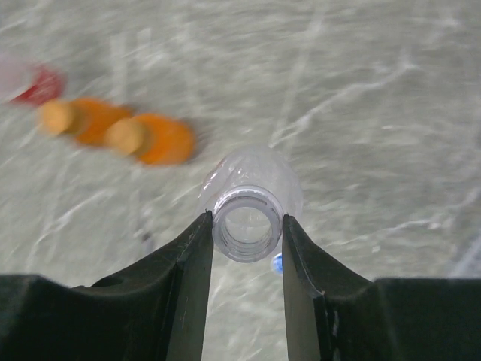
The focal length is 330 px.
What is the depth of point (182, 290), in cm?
8.5
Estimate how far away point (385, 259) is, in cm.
41.6
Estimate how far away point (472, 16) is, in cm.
38.1
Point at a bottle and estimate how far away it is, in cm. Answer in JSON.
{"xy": [152, 138], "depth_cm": 34.8}
